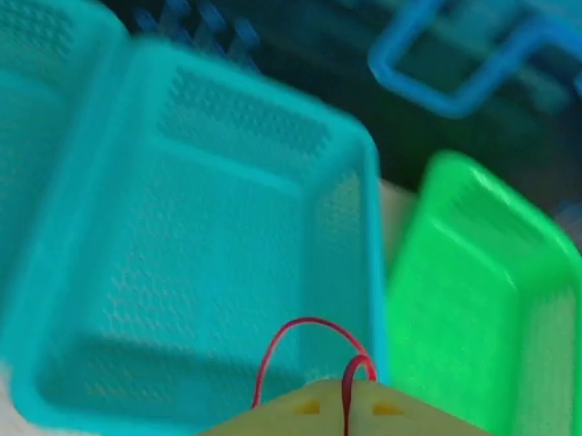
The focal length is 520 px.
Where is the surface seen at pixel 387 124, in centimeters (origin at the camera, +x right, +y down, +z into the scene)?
(11.8, -11.3, 61.8)

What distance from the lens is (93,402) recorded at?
36.2cm

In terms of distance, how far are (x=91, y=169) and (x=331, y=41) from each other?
276 mm

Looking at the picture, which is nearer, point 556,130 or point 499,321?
point 556,130

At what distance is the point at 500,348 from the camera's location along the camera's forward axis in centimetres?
62.8

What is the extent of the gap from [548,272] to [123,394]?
545 mm

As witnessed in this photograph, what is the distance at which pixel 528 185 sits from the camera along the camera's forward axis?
68.6cm

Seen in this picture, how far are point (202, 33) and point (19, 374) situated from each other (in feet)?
1.21

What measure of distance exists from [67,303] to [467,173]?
479 mm

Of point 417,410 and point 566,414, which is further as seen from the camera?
point 566,414

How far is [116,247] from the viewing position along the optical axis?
480 millimetres

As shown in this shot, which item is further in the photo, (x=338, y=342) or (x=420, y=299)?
(x=420, y=299)

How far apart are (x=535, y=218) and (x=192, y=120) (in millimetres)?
448

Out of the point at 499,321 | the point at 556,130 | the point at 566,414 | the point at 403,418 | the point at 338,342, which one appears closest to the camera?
the point at 403,418

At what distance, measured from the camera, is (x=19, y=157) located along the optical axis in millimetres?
489

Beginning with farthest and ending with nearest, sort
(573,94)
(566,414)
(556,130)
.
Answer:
(556,130)
(573,94)
(566,414)

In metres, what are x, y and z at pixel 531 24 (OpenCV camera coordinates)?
(0.241, -0.195, 0.494)

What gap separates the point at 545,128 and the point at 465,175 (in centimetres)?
11.1

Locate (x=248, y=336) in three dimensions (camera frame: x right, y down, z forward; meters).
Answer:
(-0.039, 0.112, 0.493)

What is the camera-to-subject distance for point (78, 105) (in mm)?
463

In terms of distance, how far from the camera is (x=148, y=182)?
21.02 inches

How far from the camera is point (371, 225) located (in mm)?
496

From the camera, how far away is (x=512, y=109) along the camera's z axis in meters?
0.58
